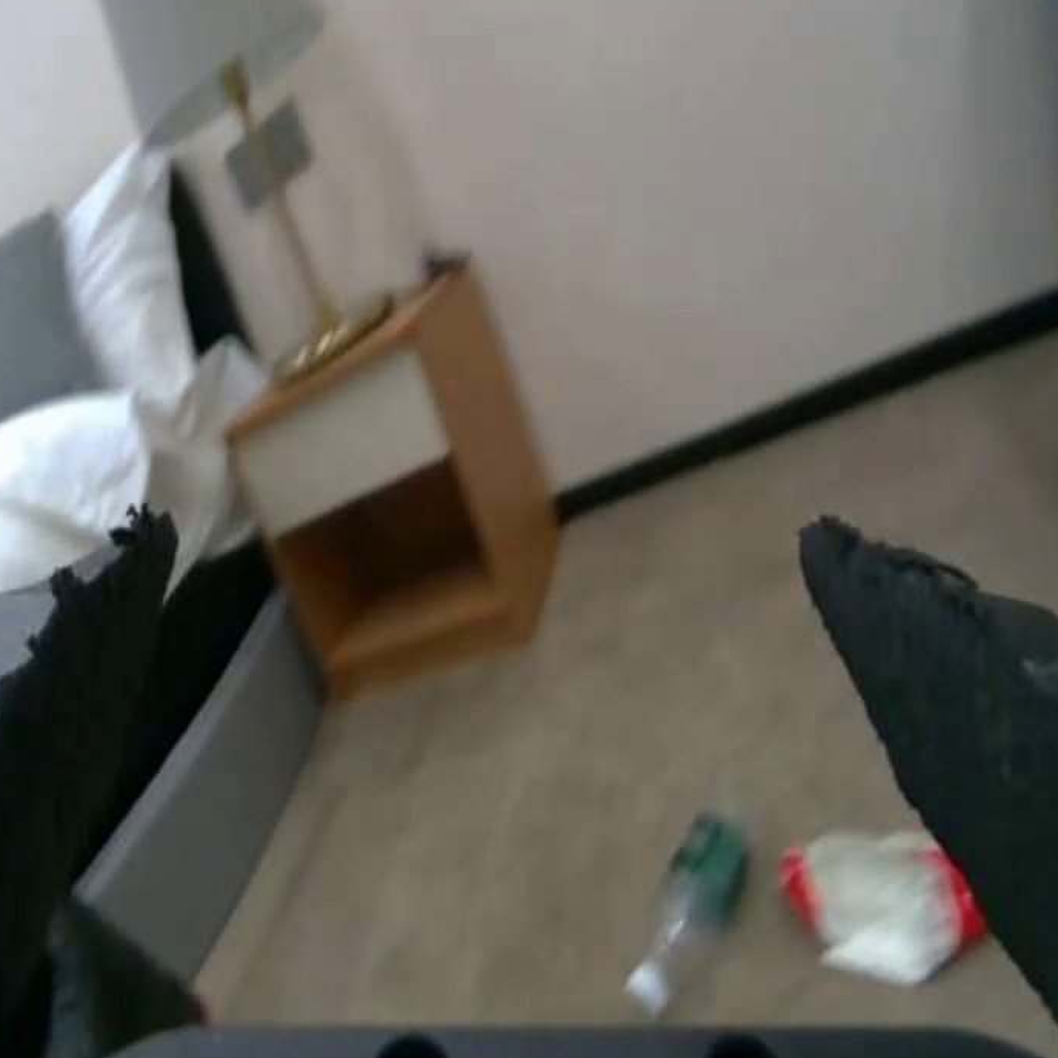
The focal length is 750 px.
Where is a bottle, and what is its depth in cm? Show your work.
Pixel: (692, 908)
Endpoints: (660, 905), (721, 930)
Size in the image = √((721 − 660)² + (930 − 905)²) = 66 px
Actual size ≈ 5.7 cm
Depth = focal length × actual size / size in the image = 750 × 5.7 / 66 = 64.8 cm
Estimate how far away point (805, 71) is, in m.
1.10
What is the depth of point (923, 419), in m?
1.11
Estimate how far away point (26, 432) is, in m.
1.03
